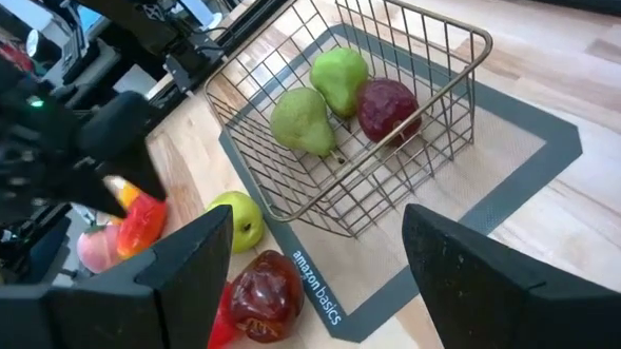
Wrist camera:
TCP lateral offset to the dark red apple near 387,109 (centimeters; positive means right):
9
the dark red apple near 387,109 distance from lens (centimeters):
35
